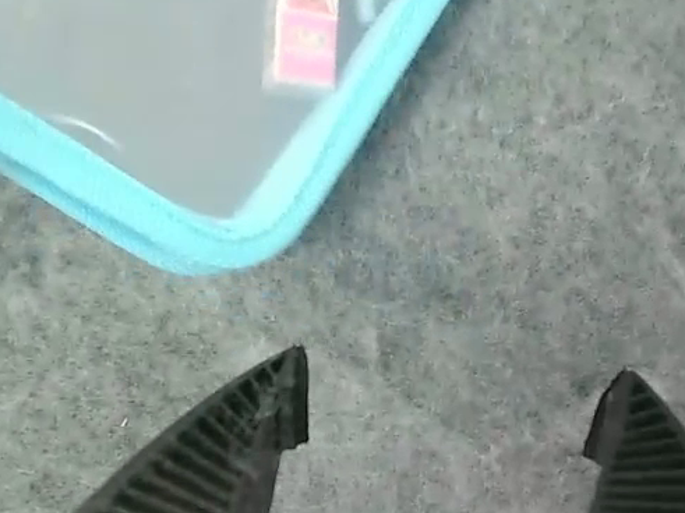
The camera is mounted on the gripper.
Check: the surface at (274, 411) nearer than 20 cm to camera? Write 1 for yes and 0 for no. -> 1
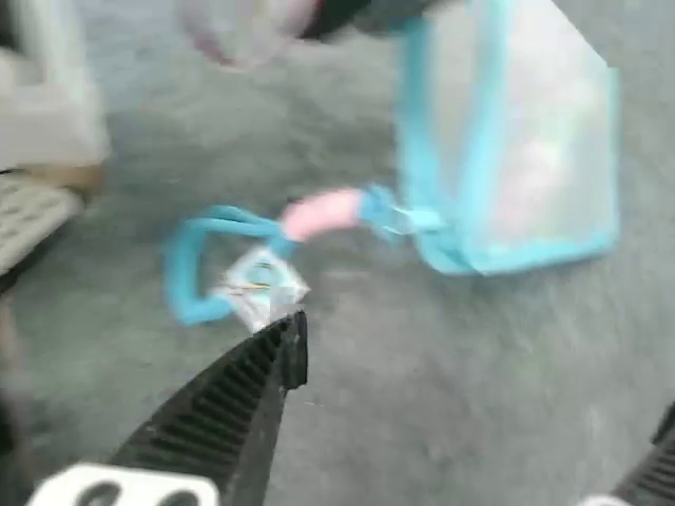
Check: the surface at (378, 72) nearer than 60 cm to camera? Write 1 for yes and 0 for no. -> 1
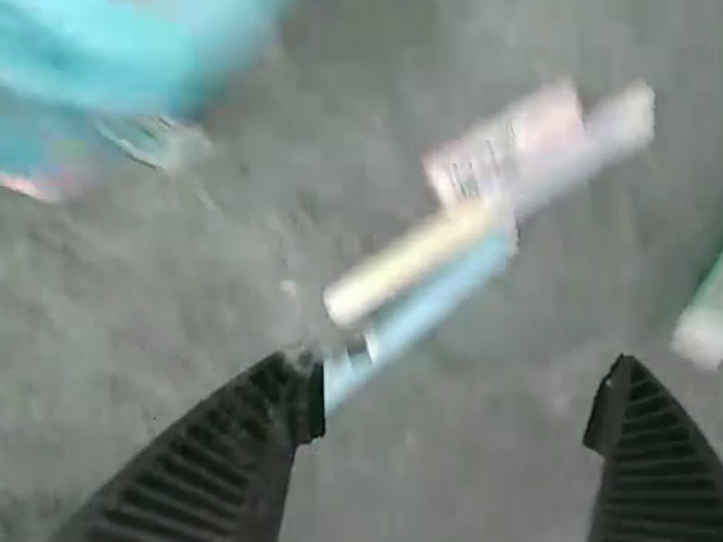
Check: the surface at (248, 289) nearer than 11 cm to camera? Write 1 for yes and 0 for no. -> 0
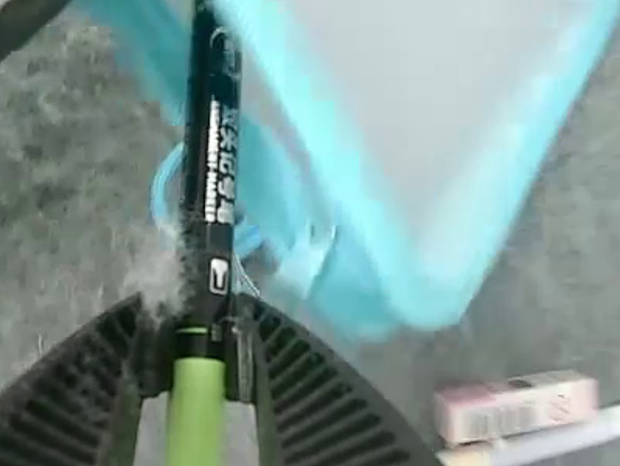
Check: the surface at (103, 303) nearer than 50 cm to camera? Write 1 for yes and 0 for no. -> 1
